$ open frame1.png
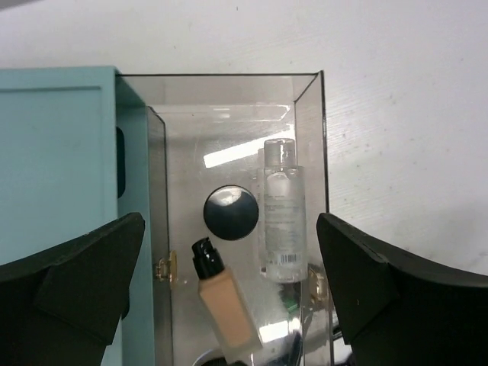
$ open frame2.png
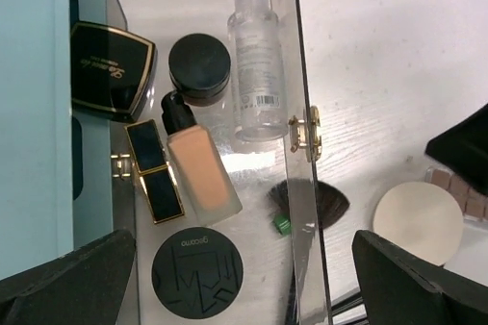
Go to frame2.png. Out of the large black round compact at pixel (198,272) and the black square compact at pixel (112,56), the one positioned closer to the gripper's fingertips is the large black round compact.
